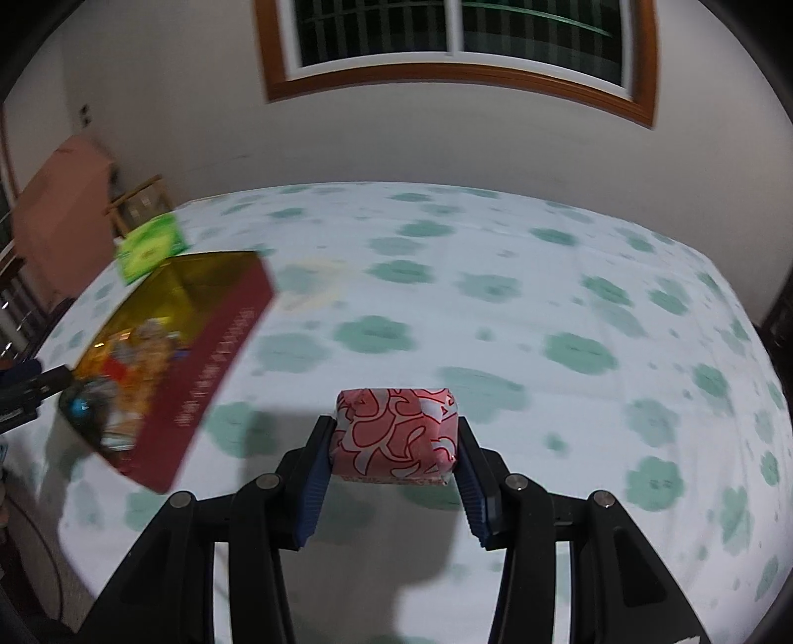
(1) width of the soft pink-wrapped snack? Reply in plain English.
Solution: 4.3cm
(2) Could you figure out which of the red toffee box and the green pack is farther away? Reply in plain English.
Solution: That's the green pack.
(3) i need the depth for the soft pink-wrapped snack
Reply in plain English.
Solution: Around 10.0cm.
